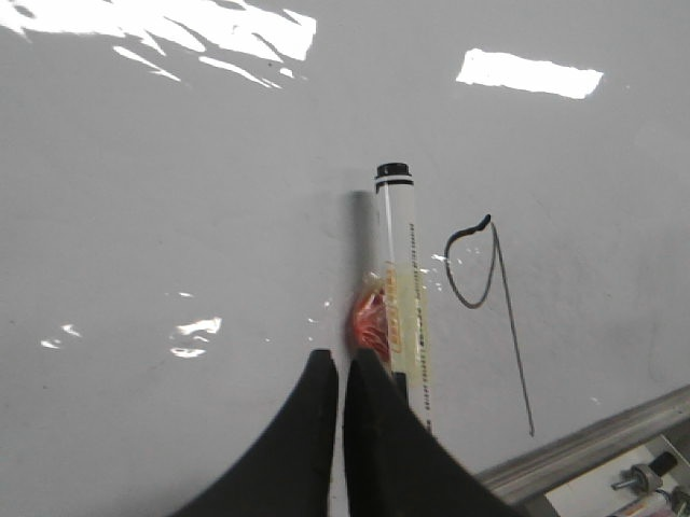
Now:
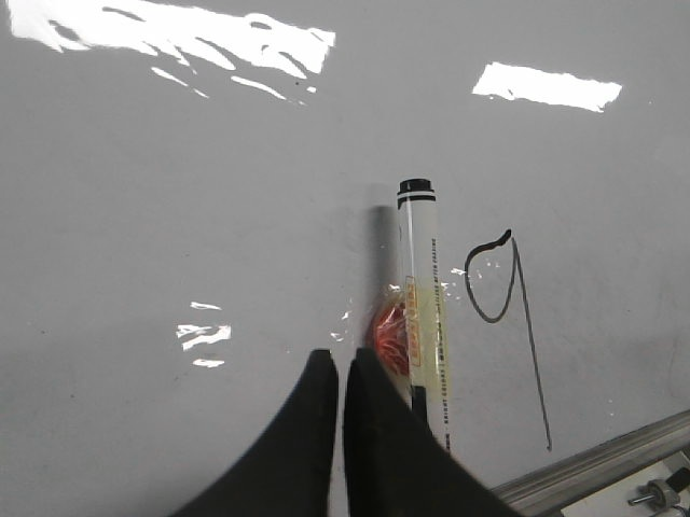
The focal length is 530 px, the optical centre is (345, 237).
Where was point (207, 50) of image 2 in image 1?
[176, 29]
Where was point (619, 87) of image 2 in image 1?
[599, 75]
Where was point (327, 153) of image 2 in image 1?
[303, 138]
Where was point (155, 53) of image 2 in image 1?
[122, 35]
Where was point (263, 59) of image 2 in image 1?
[235, 40]
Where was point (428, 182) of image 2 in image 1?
[405, 166]
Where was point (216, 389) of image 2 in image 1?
[192, 379]
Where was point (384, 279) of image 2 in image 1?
[363, 265]
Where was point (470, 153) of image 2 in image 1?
[449, 138]
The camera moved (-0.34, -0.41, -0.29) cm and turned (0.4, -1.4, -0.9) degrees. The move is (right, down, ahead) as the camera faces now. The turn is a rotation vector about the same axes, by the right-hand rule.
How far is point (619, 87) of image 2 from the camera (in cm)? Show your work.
Match in image 1: (599, 75)
Lens distortion: small
With the camera's turn undone = (599, 75) rotated by (-0.4, 1.4, 0.9) degrees = (617, 81)
Disparity in y = 81 − 87 = -6 px, too small to triangulate
Estimated depth ≈ 33.9 cm
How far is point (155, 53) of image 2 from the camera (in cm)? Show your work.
Match in image 1: (122, 35)
Lens distortion: small
With the camera's turn undone = (122, 35) rotated by (-0.4, 1.4, 0.9) degrees = (141, 38)
Disparity in y = 38 − 53 = -15 px
Pixels from centre = 38 − 237 = -199 px
Depth = (focal length × move down − pixels from centre × move ahead) ÷ disparity = (530 × (-0.41) − (-199) × (-0.29)) ÷ (-15) = (-217.3 − 57.71) ÷ (-15) = -275.01 ÷ (-15) = 18.3 cm
